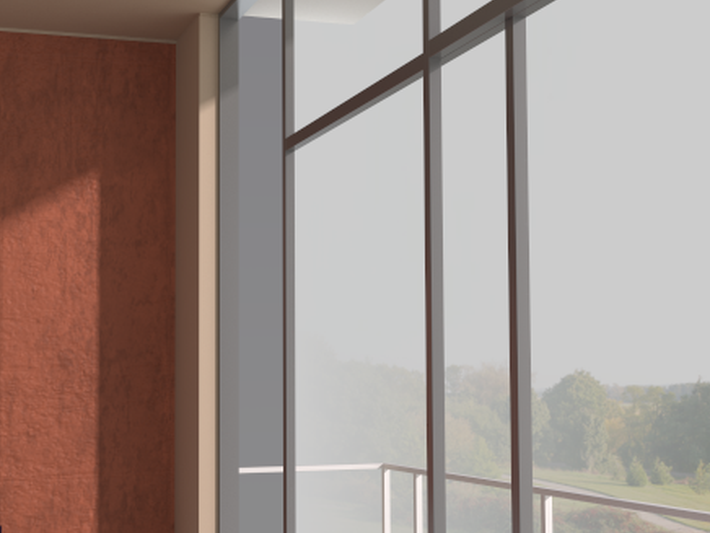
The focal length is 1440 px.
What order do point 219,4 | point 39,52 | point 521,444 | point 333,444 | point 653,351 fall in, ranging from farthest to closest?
point 333,444
point 653,351
point 39,52
point 219,4
point 521,444

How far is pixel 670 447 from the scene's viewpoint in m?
22.4

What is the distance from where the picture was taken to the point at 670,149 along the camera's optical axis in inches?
895

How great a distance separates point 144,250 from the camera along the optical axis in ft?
23.3

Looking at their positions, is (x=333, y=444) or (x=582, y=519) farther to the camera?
(x=333, y=444)

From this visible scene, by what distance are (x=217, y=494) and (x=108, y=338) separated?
101 centimetres

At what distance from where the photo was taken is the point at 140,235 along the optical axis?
7.09 metres

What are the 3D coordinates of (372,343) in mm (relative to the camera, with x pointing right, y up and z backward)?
(296, -1294, -24402)

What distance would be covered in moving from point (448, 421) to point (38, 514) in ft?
56.6

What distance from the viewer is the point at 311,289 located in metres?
24.9

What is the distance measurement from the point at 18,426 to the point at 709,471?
1702 cm

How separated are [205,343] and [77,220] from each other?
973mm

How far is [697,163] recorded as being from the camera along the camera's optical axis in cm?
2254

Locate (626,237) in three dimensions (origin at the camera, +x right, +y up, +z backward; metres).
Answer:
(4.34, 0.47, -22.89)

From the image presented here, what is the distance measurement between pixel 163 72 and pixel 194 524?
7.27 ft

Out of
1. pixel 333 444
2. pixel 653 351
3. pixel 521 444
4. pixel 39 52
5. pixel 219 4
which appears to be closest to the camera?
pixel 521 444

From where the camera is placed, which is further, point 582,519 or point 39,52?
point 582,519

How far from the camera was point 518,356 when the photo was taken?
353cm

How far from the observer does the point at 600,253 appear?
907 inches

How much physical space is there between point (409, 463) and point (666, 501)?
4317 mm

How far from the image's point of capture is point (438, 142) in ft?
13.3

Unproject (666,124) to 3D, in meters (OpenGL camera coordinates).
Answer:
(4.97, 2.26, -22.78)
